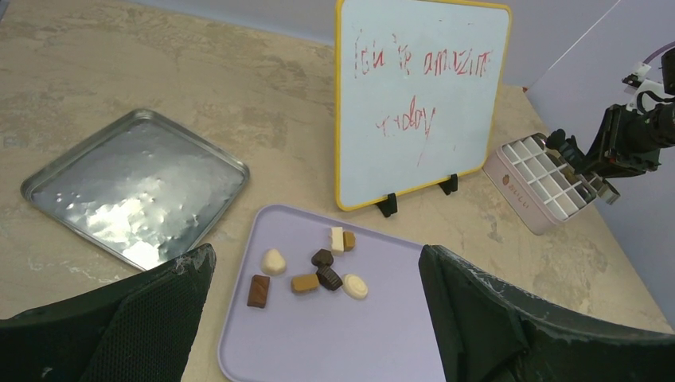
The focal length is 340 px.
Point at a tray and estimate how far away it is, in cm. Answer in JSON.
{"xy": [139, 189], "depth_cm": 41.7}
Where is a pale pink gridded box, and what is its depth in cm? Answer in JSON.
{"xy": [547, 192], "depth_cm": 64.6}
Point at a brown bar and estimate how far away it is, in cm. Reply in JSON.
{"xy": [259, 280], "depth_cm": 39.6}
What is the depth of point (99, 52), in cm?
50.6
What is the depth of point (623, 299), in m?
0.642
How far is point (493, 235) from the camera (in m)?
0.605
